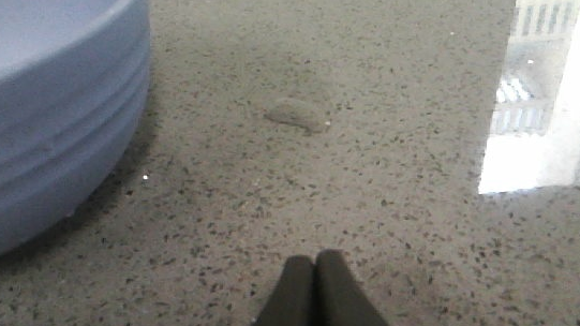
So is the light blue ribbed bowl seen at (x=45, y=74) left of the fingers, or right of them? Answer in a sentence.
To grasp the light blue ribbed bowl, the jaws have to slide left.
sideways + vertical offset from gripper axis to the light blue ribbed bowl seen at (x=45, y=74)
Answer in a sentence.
In the gripper's own frame, pointing the fingers straight at the light blue ribbed bowl seen at (x=45, y=74) calls for a shift of 0.061 m left and 0.045 m up.
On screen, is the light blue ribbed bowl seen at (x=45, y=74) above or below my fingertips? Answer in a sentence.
In the shot, the light blue ribbed bowl seen at (x=45, y=74) is above the fingertips.
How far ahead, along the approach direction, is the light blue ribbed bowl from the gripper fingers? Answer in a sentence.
Depth-wise, along the approach, the light blue ribbed bowl lies in front of the fingers by 0.020 m.
